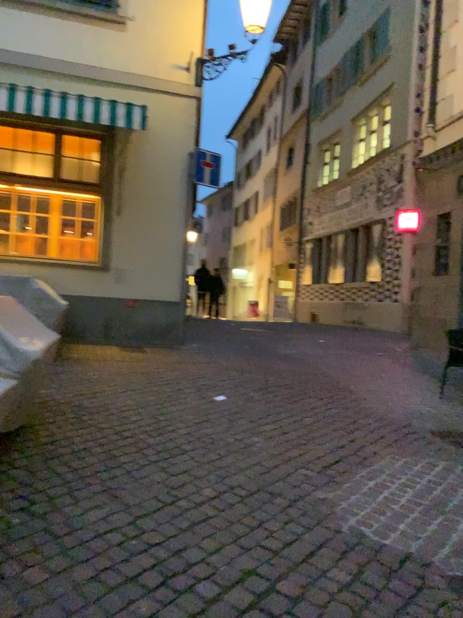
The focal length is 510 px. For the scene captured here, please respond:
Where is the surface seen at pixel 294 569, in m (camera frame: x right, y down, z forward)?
(0.28, 1.18, 2.28)

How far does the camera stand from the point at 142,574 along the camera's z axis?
213cm

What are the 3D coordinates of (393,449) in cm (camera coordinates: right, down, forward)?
(128, 116, 407)

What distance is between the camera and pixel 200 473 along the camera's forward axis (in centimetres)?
320

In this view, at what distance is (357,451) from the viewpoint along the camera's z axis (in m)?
3.91

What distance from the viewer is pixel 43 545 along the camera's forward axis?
225 centimetres

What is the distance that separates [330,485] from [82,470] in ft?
5.01

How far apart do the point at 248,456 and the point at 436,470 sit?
1.36 m

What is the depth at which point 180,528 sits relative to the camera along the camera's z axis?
2527 mm

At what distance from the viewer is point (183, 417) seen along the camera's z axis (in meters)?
4.27

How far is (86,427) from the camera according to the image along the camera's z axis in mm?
3760

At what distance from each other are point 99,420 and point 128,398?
67 centimetres

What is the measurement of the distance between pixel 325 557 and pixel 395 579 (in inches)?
12.4

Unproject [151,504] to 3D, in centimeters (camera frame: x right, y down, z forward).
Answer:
(-42, 107, 273)

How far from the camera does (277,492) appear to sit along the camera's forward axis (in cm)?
306

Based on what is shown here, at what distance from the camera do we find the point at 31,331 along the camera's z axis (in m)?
3.45
